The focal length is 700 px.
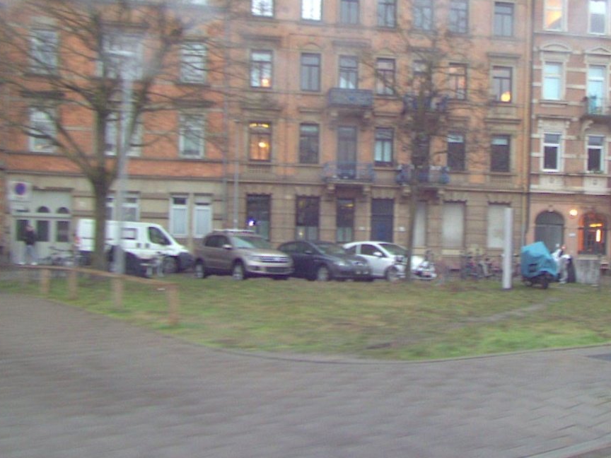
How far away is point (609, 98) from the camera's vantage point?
37073 mm

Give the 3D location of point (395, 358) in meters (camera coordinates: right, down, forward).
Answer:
(1.13, 1.54, 8.62)

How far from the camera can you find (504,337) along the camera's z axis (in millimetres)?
10496

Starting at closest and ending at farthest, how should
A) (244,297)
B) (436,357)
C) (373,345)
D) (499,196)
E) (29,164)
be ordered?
1. (436,357)
2. (373,345)
3. (244,297)
4. (29,164)
5. (499,196)

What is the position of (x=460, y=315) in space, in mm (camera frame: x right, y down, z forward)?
(3073, 1645, 13746)

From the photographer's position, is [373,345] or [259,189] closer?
[373,345]

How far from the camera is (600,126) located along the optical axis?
1489 inches

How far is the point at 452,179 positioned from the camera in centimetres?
3668

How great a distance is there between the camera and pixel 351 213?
39.5 m

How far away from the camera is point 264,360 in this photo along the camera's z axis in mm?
8051

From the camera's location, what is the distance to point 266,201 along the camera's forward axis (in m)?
39.1

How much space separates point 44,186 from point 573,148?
89.4ft

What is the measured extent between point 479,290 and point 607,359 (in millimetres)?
10834

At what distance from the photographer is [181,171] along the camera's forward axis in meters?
35.0

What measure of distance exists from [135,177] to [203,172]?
327 cm

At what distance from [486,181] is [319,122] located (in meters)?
9.30

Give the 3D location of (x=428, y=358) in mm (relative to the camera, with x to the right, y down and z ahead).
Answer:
(1524, 1535, 8527)

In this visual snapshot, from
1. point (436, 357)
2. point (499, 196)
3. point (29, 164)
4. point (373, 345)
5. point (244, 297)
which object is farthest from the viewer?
point (499, 196)

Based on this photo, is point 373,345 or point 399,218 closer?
point 373,345

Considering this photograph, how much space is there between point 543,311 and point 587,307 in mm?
1769

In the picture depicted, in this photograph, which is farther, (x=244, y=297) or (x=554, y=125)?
(x=554, y=125)

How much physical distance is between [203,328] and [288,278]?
487 inches

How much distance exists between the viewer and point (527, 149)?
122ft
